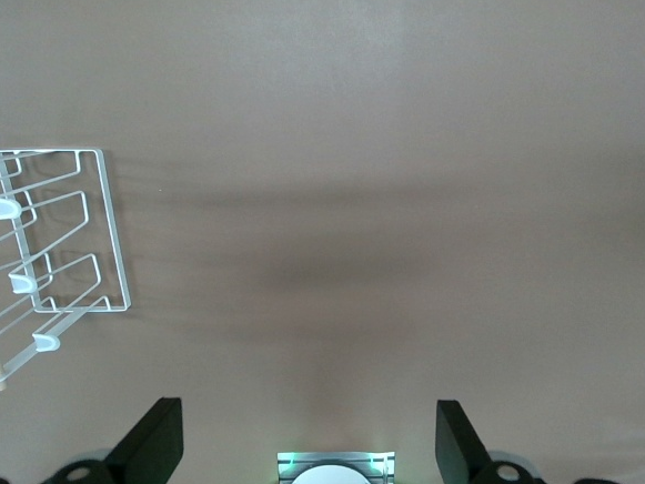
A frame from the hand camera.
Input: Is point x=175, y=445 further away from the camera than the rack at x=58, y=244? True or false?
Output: false
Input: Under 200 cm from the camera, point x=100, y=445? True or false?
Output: true
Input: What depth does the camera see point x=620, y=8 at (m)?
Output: 0.481
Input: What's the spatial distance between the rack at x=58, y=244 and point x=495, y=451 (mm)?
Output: 739
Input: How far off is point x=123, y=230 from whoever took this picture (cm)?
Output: 59.1
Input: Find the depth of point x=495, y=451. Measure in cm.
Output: 69.5
